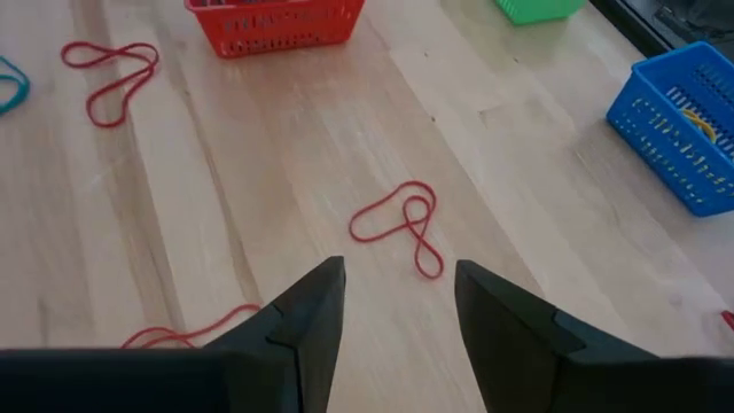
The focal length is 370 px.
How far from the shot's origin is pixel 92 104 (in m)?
0.287

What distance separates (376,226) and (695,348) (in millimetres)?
251

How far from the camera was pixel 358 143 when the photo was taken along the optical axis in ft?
1.016

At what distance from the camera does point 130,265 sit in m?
0.237

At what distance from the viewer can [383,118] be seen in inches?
12.85

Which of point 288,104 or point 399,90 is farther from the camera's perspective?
point 399,90

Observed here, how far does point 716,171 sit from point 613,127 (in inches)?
3.73

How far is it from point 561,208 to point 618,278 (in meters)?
0.068

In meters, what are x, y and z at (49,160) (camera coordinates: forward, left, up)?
(0.261, 0.227, 0.034)

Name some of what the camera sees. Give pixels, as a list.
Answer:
- red rubber band (403,224)

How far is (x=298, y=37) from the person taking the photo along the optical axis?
0.335 meters

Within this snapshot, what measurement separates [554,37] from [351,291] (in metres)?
0.378

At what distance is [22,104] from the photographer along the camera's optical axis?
27.8 cm

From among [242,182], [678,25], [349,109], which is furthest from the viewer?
[678,25]

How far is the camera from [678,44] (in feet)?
1.372

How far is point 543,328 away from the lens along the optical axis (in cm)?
6.6

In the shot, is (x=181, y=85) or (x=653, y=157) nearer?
(x=181, y=85)

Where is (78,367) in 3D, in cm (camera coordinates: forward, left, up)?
(3.4, 2.7, -1.5)
